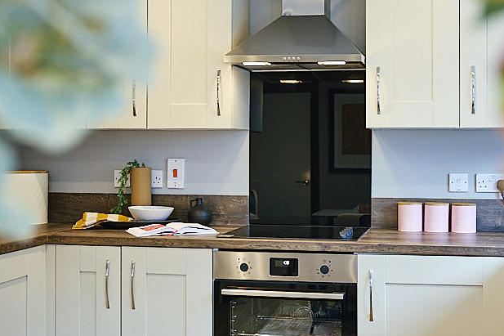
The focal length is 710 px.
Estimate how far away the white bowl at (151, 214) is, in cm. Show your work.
Opposite edges: (127, 209), (174, 209)
Physical size ~ 24.1 cm
Size in the image = 174 - 127 = 47 px
Depth = focal length * physical size / size in the image = 710 * 24.1 / 47 = 364.1 cm
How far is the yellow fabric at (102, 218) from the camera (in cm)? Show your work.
Opposite edges: (71, 227), (131, 218)
Physical size ~ 31.3 cm
Size in the image = sqrt((131 - 71)**2 + (227 - 218)**2) = 61 px
Depth = focal length * physical size / size in the image = 710 * 31.3 / 61 = 364.3 cm
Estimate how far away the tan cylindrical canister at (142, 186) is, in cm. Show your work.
Opposite edges: (140, 167), (141, 205)
Physical size ~ 20.8 cm
Size in the image = sqrt((141 - 140)**2 + (205 - 167)**2) = 38 px
Depth = focal length * physical size / size in the image = 710 * 20.8 / 38 = 388.6 cm
